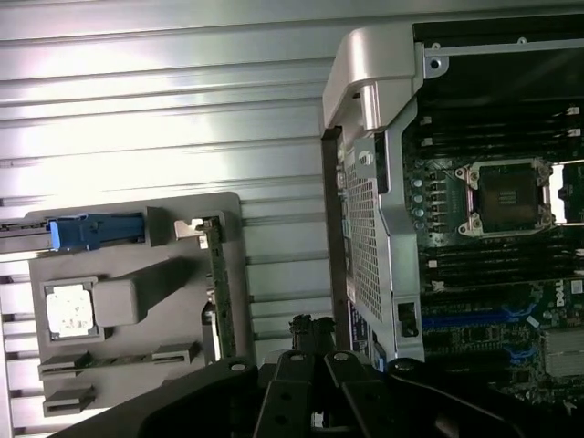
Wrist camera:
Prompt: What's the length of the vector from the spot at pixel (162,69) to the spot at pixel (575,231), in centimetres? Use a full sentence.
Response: The direct distance between the spot at pixel (162,69) and the spot at pixel (575,231) works out to 44.6 cm.

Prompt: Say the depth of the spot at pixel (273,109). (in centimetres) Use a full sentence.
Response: Looking through the camera, the spot at pixel (273,109) is about 36.5 cm away.

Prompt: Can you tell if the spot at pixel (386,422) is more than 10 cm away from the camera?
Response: no

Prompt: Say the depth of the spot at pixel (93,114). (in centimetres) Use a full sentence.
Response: From where the picture was taken, the spot at pixel (93,114) is about 36.6 cm away.

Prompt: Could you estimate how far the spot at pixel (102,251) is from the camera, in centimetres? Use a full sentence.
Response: The estimated depth of the spot at pixel (102,251) from the camera is 35.8 cm.

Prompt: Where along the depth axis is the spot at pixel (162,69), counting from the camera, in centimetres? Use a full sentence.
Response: The estimated depth of the spot at pixel (162,69) from the camera is 36.4 cm.

